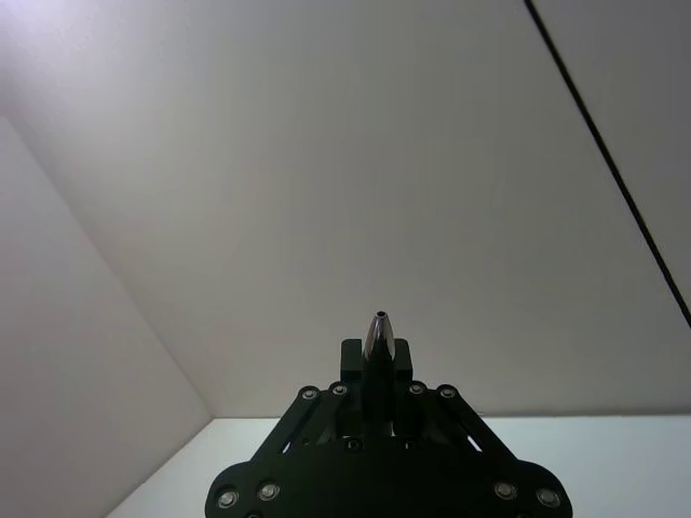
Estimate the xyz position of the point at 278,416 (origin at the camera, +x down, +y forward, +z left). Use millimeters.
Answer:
(302, 813, 134)

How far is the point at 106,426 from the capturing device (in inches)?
35.00

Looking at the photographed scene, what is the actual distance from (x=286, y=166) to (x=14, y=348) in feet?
2.38

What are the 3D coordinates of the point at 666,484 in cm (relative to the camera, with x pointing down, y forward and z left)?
(16.1, 30.2, -22.9)

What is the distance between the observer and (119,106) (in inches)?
24.86

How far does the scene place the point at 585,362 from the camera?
380 mm

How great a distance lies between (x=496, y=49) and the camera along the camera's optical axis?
0.30 meters

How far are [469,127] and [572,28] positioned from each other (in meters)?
0.09

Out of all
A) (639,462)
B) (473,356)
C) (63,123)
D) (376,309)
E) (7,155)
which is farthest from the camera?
(7,155)

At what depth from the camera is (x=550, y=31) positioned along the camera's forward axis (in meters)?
0.28

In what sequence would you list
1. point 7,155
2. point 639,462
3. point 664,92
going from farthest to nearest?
point 7,155 > point 639,462 > point 664,92

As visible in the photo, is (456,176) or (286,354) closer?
(456,176)

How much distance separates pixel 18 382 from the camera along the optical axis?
0.81 m

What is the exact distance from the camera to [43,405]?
0.83 meters

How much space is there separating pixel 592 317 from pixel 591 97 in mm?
180

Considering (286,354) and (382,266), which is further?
(286,354)

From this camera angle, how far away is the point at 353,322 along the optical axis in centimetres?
54.4

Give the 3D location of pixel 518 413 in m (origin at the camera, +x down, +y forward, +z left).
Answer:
(0.167, 0.454, -0.184)

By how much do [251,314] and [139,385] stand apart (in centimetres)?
45.3

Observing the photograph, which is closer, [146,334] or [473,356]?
[473,356]

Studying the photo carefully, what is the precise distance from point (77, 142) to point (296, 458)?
85.6 centimetres

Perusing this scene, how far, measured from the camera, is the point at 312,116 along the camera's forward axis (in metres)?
0.42

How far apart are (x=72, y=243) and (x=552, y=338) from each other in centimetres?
96.9
